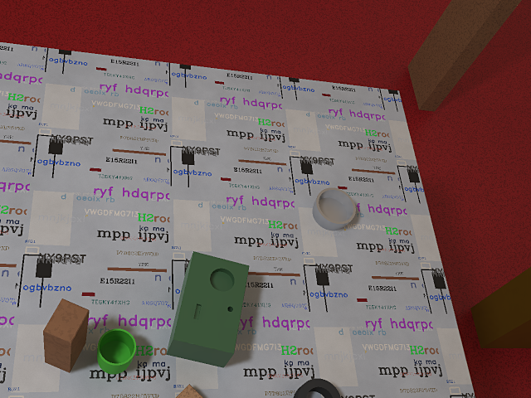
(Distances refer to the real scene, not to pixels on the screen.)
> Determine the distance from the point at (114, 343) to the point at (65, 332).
approximately 10 centimeters
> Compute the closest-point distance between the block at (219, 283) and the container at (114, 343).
approximately 4 centimeters
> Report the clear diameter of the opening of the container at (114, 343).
approximately 3 centimeters
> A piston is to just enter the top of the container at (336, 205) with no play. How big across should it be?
approximately 5 centimeters
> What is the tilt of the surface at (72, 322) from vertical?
approximately 90 degrees
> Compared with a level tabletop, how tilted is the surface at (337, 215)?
approximately 0 degrees
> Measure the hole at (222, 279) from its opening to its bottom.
approximately 1 centimeter
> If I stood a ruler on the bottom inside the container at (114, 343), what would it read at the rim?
approximately 3 centimeters
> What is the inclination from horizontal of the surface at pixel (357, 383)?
approximately 0 degrees
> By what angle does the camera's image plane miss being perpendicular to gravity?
approximately 35 degrees
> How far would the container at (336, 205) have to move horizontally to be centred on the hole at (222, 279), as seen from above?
approximately 21 centimeters
